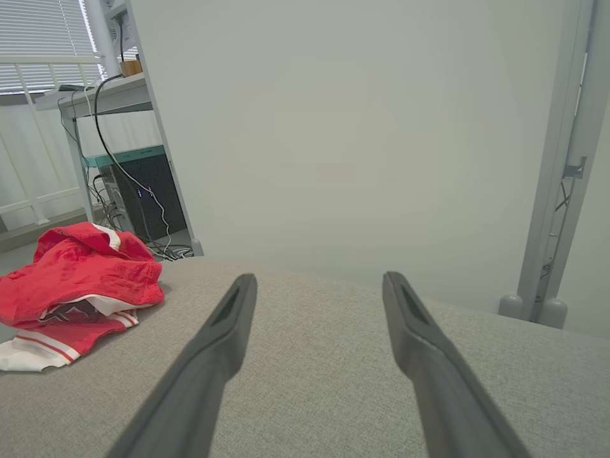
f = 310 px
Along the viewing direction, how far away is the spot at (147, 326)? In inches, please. 15.7
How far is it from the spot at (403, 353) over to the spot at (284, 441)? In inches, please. 7.7
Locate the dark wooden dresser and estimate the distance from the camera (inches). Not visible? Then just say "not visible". not visible
